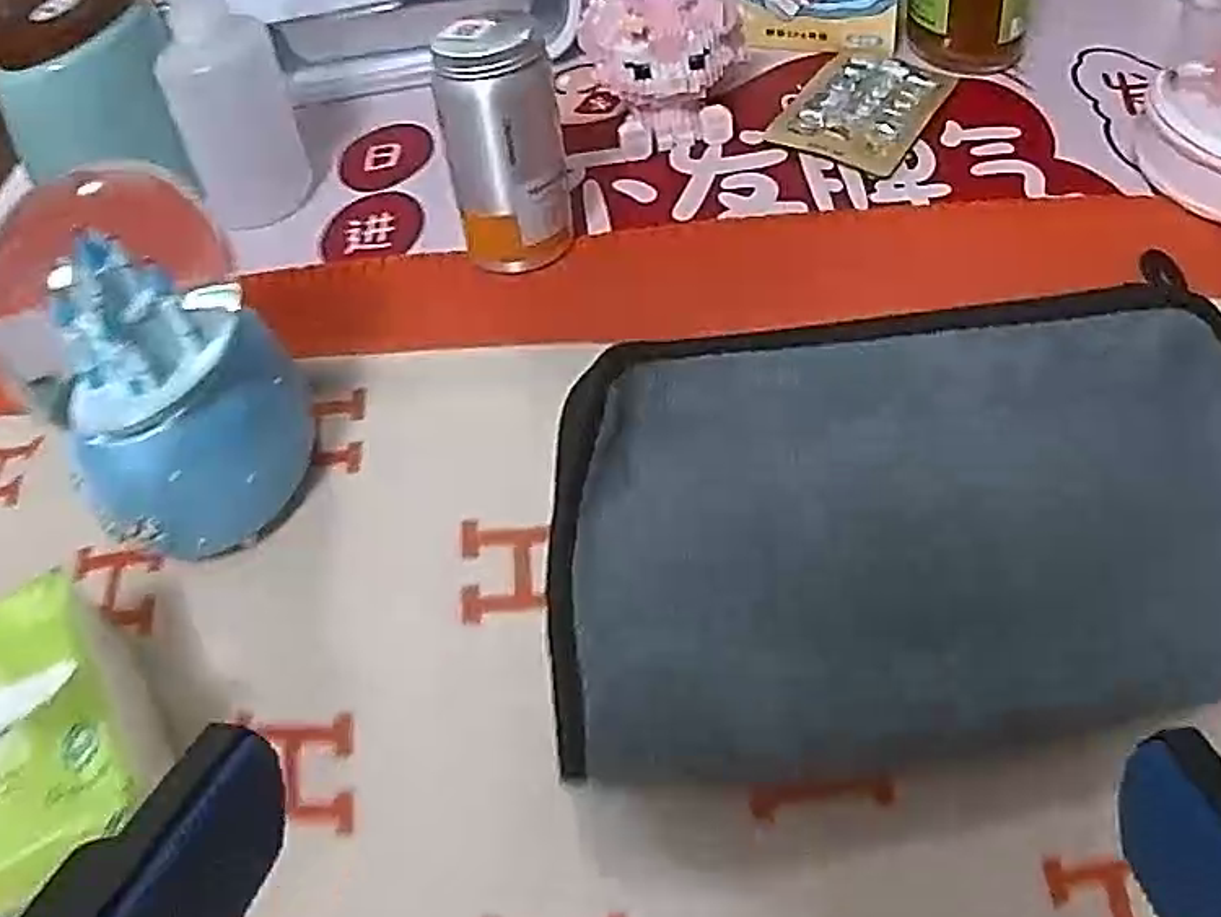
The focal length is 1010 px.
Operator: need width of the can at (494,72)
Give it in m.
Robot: 0.051m
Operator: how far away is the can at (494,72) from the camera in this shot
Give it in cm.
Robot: 38.1cm
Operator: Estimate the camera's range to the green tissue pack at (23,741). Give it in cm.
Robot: 25.2cm
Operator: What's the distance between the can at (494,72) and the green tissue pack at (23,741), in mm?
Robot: 304mm
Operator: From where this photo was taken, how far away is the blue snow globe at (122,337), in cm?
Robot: 30.7cm
